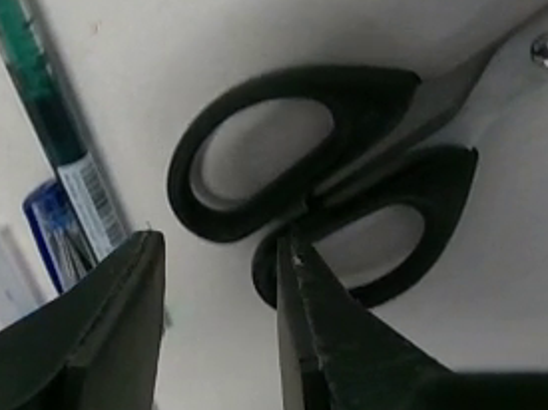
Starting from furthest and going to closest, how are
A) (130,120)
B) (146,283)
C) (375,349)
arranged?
(130,120), (146,283), (375,349)

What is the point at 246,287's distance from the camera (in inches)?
7.97

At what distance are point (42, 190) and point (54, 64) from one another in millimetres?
33

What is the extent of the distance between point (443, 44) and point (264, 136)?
4.4cm

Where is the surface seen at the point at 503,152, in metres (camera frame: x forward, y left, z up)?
(0.171, -0.049, 0.012)

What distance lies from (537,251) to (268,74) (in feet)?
0.249

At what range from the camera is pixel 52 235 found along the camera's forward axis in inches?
7.68

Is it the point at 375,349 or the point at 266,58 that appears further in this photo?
the point at 266,58

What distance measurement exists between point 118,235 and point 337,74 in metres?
0.071

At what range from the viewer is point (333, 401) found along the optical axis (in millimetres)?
74

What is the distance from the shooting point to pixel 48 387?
3.03 inches

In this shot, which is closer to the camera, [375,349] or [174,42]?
[375,349]

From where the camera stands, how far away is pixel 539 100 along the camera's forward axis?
0.533 ft

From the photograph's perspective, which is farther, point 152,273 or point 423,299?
point 423,299

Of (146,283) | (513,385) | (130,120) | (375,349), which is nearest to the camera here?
(513,385)

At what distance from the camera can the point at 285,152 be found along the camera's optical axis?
17.7cm

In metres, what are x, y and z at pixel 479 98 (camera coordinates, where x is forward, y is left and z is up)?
(0.163, -0.043, 0.022)

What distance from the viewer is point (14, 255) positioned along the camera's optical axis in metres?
0.206

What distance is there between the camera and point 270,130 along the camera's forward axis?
0.573 ft

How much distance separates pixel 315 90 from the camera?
6.40 inches

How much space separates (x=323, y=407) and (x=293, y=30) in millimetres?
105

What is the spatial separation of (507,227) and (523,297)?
22 millimetres

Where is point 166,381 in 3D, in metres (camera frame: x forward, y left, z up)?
(0.226, 0.031, -0.050)
